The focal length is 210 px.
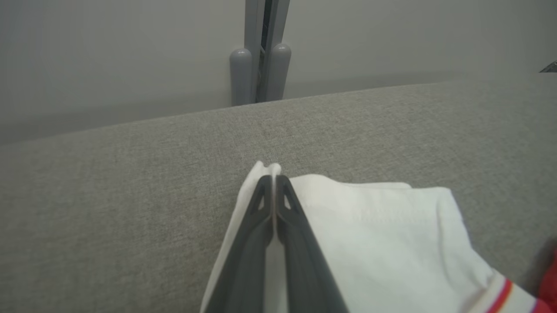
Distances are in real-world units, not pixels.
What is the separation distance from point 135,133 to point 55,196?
0.05 meters

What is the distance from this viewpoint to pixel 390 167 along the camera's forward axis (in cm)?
13.5

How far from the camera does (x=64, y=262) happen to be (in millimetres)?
80

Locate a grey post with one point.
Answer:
[241,78]

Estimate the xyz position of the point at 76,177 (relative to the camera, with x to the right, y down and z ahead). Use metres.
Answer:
(-0.100, 0.006, 0.102)

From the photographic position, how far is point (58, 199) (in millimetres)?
94

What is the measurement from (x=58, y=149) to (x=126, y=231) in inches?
2.70

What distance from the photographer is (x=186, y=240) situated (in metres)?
0.09

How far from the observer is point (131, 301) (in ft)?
0.25

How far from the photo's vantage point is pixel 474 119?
0.609 feet

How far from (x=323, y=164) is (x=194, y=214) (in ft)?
0.25

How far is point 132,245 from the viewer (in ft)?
0.29

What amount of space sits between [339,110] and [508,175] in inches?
5.24

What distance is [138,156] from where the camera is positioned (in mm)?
114

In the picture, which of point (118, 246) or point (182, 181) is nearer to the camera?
point (118, 246)

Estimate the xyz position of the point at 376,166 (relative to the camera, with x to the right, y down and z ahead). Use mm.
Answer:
(61, 0, 133)

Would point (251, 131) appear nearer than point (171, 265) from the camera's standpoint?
No

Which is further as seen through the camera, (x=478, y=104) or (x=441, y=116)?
(x=478, y=104)
